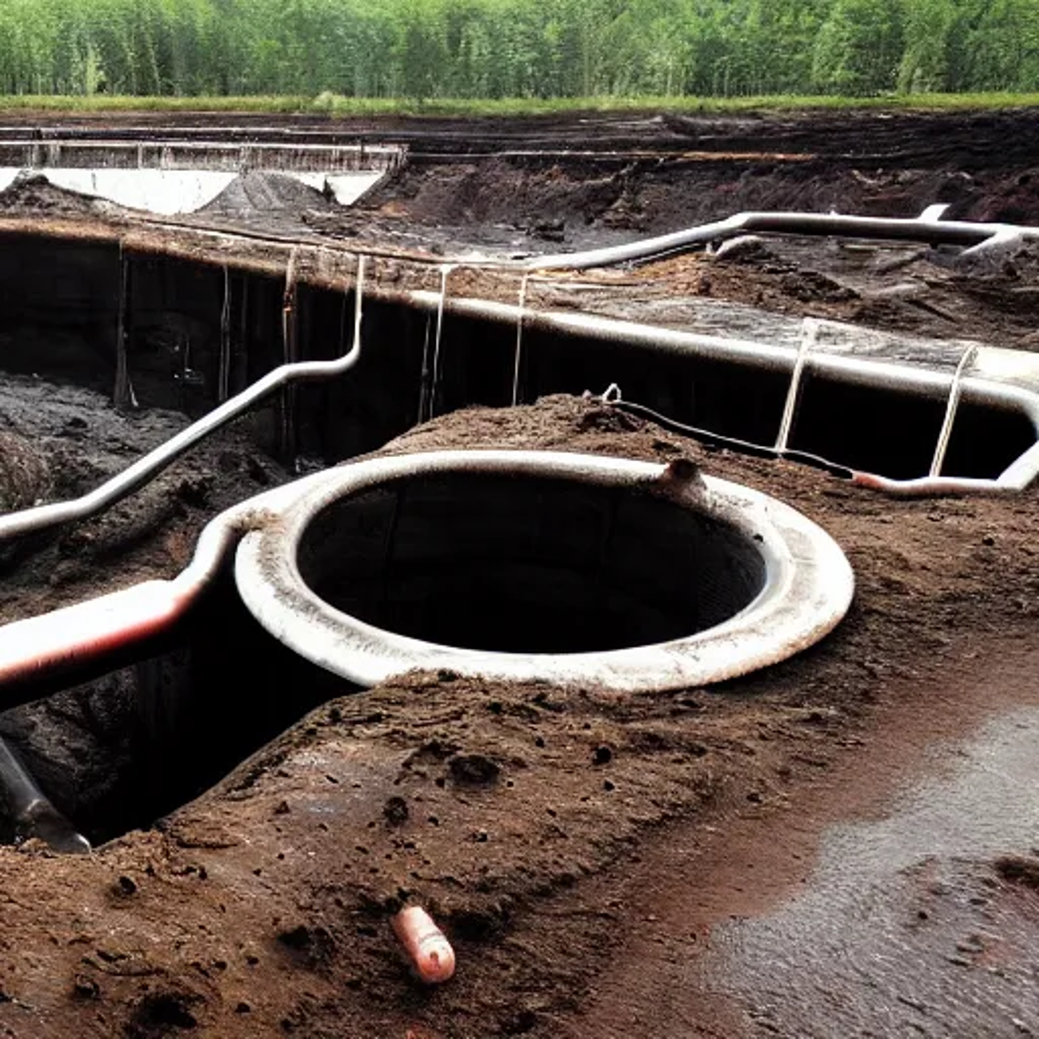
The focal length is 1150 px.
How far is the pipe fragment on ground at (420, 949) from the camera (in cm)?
285.2
